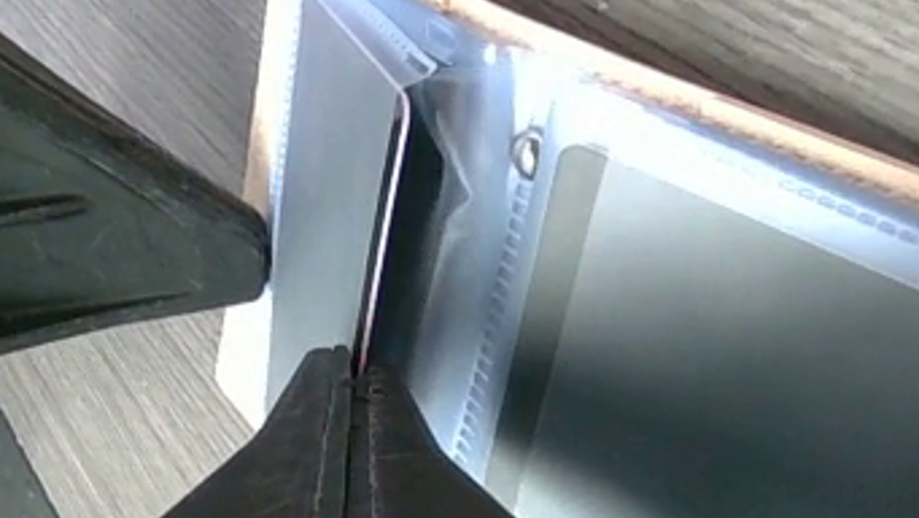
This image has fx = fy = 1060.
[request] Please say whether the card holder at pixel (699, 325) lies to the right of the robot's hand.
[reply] yes
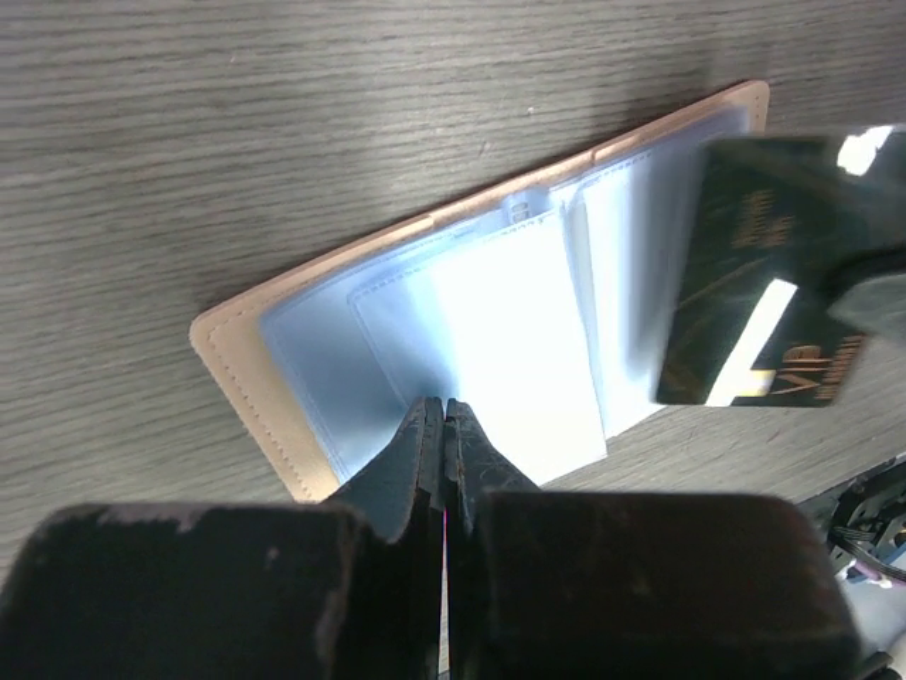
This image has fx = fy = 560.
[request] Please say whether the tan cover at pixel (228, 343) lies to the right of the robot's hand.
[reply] no
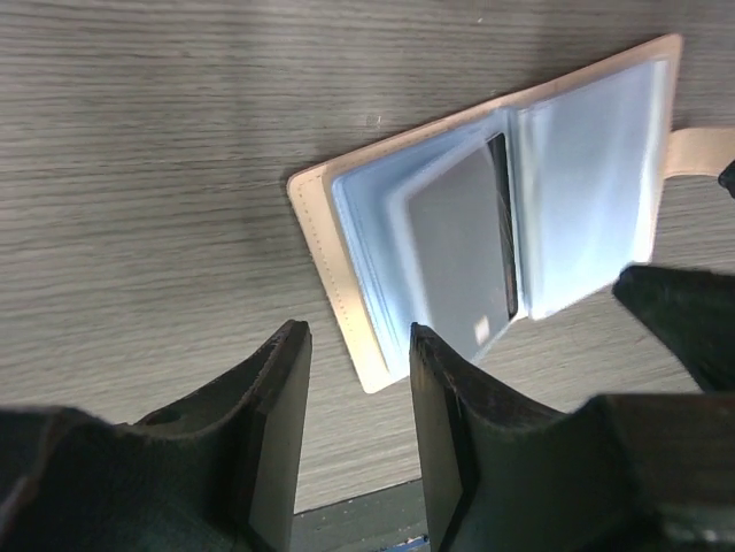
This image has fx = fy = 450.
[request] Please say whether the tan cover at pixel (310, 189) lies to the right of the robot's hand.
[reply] no
